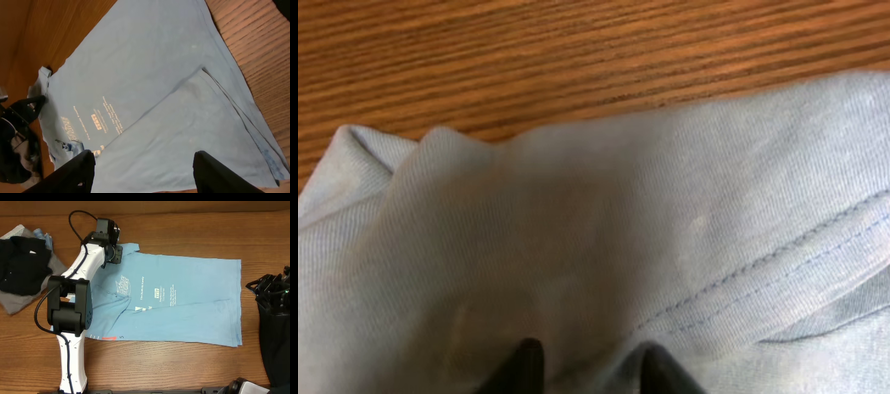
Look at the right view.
Centering the claw on the T-shirt @ (693,231) means moving it 2.4 cm to the right and 2.9 cm up.
The forward distance from the fingertips along the approach axis to the T-shirt @ (693,231) is 1.2 cm.
